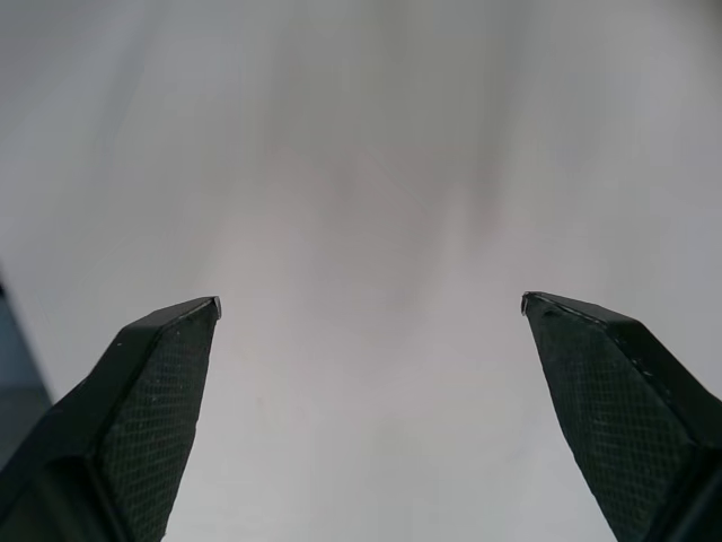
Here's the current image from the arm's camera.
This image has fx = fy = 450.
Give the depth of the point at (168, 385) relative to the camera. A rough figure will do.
The depth is 7 centimetres.
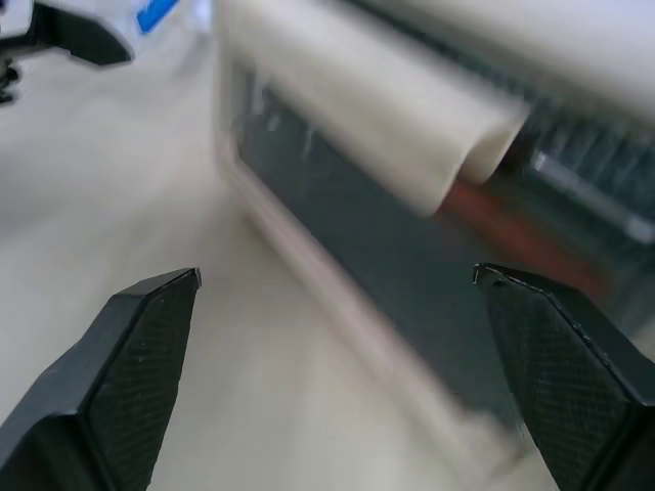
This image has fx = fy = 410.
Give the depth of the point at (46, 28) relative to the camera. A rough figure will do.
The depth is 24 centimetres.
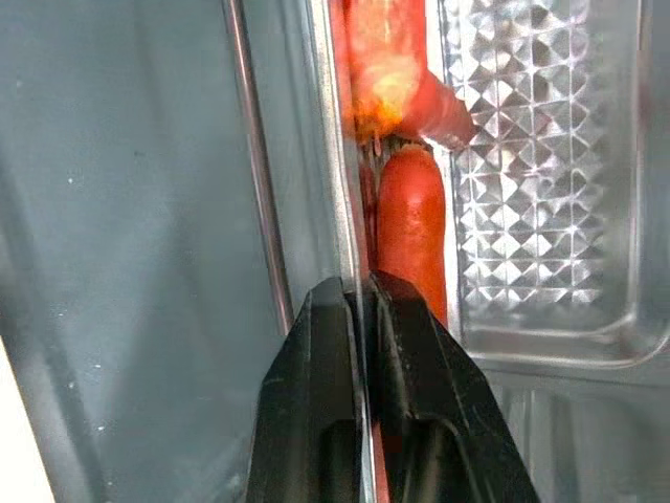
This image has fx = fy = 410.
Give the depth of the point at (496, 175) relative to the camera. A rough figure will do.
The depth is 23 centimetres.
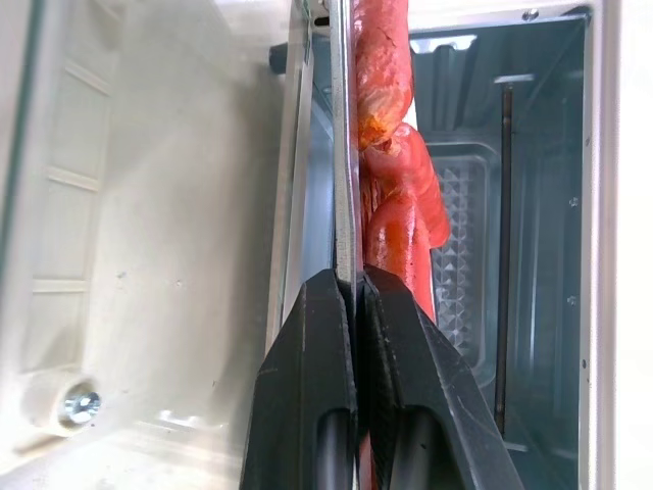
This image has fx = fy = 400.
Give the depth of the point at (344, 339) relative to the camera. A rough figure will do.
The depth is 6 centimetres.
